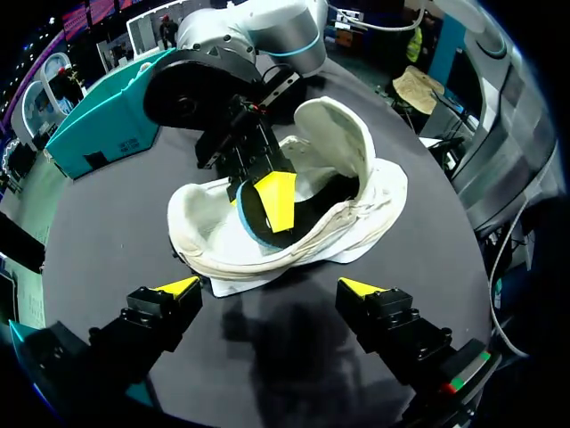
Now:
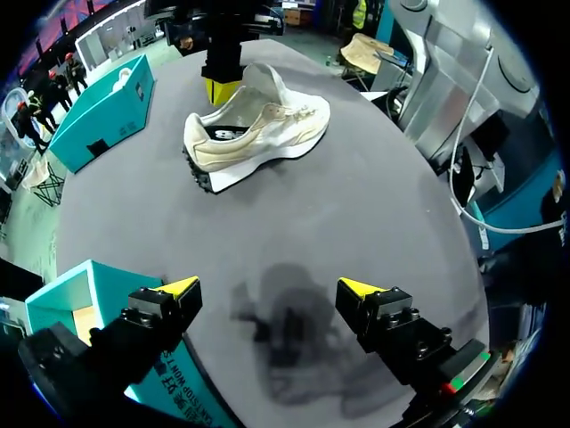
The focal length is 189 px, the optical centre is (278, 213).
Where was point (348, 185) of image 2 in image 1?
hidden
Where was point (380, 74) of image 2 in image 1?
[434, 117]
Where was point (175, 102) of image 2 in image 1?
hidden
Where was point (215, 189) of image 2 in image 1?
[218, 296]
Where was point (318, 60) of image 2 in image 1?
[366, 88]
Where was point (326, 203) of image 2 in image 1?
hidden
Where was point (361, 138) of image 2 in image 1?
[430, 228]
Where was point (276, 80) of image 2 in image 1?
[367, 155]
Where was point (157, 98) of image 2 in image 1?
hidden
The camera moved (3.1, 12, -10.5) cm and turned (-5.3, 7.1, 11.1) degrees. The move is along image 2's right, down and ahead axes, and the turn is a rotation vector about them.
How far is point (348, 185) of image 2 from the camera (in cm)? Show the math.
In image 1: hidden, so can't triangulate
Depth by eye ≈ 30.9 cm
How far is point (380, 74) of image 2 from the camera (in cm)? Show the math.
In image 1: (434, 117)
Lens distortion: too large to triangulate
Depth by eye ≈ 89.1 cm
